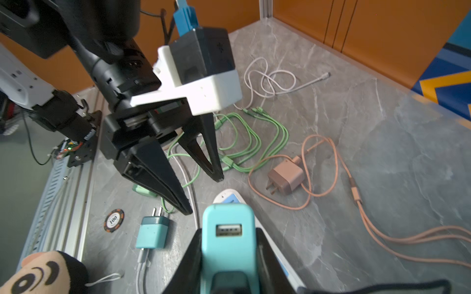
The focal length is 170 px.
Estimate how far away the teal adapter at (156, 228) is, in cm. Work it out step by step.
True size ≈ 4.5 cm
Edges: (140, 225), (167, 231)
Apparent size = √((167 - 140)² + (231 - 225)²) = 28 px
Distance = focal length × true size / apparent size = 170 × 4.5 / 28 = 27.3 cm
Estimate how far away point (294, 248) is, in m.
0.240
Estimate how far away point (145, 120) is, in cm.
14.5
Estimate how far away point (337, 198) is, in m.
0.264
